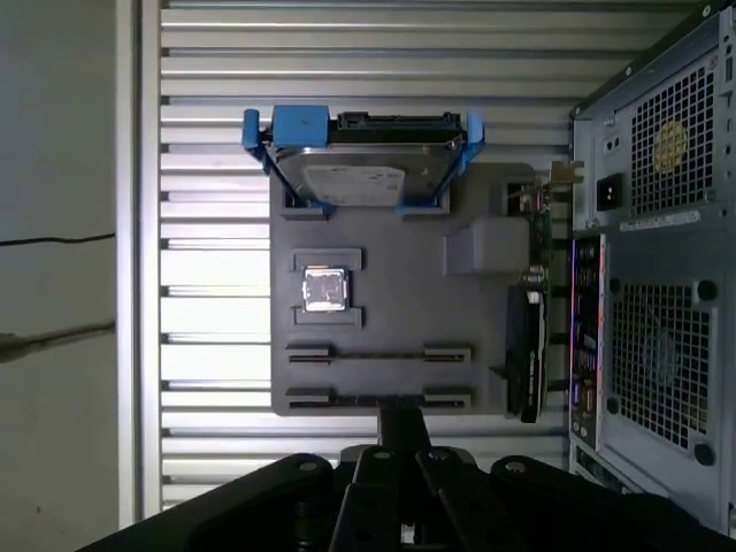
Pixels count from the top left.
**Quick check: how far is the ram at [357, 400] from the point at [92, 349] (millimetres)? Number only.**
1063

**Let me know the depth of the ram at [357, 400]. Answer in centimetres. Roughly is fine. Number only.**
36

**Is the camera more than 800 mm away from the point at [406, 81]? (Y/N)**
N

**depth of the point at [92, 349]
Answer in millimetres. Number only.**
1159

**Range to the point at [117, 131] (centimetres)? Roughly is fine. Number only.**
37

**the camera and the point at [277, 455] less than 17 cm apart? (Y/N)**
N

